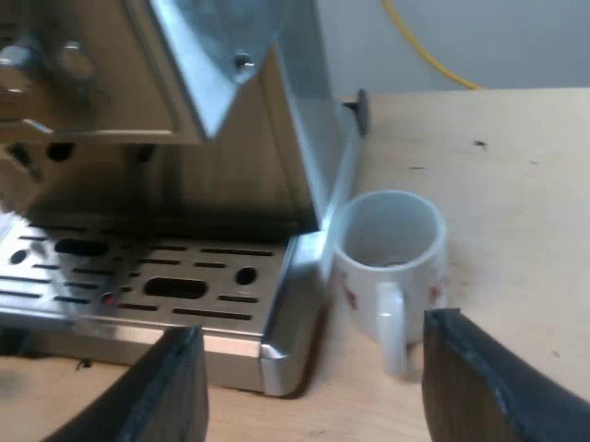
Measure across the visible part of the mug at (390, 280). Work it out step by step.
Actual span ≈ 13.5 cm
Opposite edges: (390, 191), (390, 374)
Span in the image = 374 - 191 = 183 px
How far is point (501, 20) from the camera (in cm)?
99.6
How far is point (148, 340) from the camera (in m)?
0.426
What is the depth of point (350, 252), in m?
0.437
